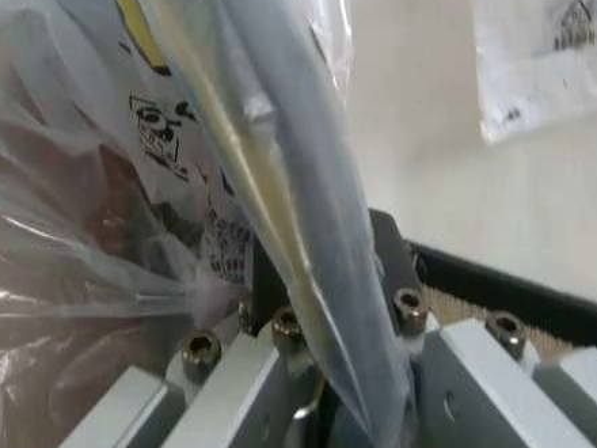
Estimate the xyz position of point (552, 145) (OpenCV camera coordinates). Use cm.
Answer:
(25.2, -5.9, 45.3)

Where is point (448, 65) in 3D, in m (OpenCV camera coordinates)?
(0.165, -0.132, 0.494)

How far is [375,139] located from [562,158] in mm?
228

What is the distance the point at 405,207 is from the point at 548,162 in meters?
0.197

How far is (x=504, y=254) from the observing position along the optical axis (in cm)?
54.3

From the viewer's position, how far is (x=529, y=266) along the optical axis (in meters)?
0.527

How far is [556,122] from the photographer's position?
16.16 inches

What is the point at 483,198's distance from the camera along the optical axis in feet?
1.752

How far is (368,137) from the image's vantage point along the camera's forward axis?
0.622m

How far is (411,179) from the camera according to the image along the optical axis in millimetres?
599

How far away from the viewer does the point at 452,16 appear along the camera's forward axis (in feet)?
1.538

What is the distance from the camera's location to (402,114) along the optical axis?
1.859ft

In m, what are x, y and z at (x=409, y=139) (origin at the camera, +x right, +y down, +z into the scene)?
(0.140, -0.082, 0.573)

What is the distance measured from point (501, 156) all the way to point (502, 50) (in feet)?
0.426

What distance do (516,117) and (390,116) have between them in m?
0.188

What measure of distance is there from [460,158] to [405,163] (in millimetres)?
81

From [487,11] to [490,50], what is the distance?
2.7 cm

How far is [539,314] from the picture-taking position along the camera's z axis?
533 millimetres
